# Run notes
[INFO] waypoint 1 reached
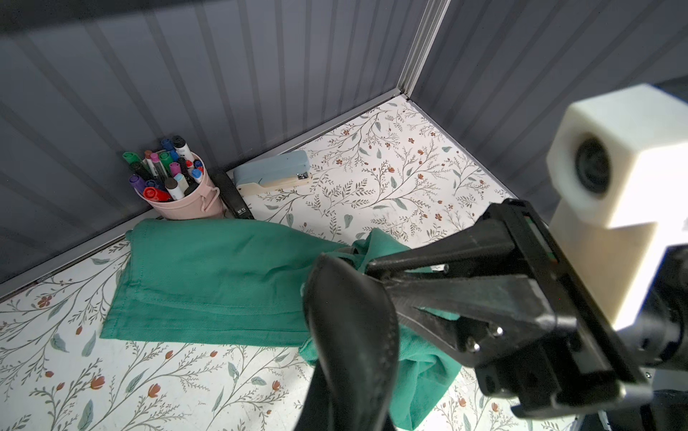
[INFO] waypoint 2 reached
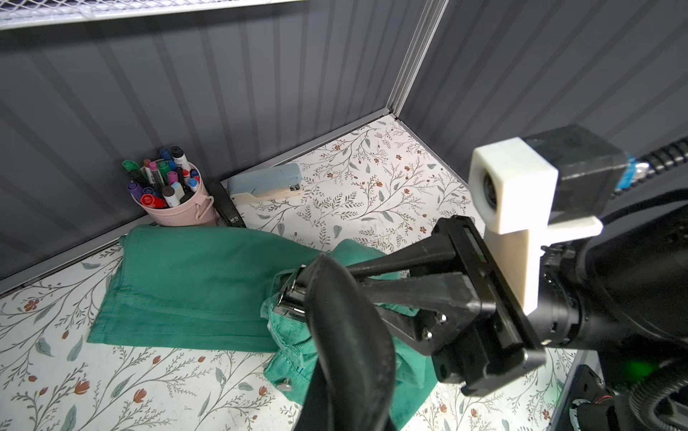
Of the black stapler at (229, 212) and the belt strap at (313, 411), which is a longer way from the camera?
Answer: the black stapler
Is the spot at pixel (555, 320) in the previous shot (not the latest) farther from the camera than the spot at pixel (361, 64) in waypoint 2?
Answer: nope
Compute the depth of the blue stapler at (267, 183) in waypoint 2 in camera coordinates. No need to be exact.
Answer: roughly 49 centimetres
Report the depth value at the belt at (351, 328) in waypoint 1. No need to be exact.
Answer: roughly 7 centimetres
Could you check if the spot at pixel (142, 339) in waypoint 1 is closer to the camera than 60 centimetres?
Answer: yep
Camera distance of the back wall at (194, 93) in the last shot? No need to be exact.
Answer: roughly 38 centimetres
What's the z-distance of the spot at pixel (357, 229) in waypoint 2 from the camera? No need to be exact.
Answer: roughly 54 centimetres
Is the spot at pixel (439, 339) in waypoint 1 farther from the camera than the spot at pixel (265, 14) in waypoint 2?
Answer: nope
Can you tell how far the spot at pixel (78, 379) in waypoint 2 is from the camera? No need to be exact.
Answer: roughly 33 centimetres
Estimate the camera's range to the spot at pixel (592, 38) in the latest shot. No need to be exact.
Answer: roughly 43 centimetres
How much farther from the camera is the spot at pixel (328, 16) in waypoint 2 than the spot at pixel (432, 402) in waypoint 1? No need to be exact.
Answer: 7 centimetres
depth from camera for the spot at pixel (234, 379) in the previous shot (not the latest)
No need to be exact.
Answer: roughly 35 centimetres
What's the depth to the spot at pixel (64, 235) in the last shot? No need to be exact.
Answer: roughly 40 centimetres
